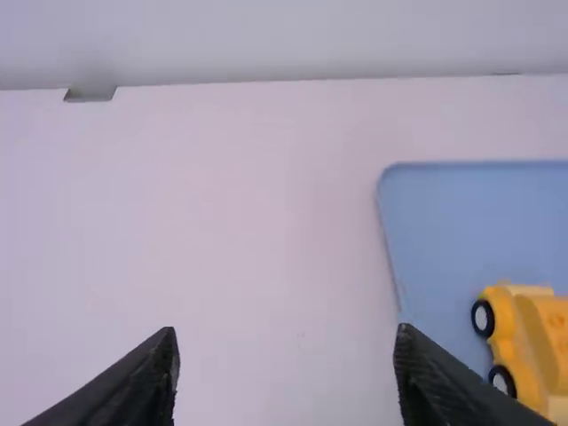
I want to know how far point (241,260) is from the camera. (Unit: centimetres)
31.5
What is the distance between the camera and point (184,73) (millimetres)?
484
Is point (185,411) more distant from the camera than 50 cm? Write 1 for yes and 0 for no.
0
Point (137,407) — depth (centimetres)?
7.1
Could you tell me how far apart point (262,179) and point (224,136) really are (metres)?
0.083
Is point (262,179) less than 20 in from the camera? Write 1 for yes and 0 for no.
1
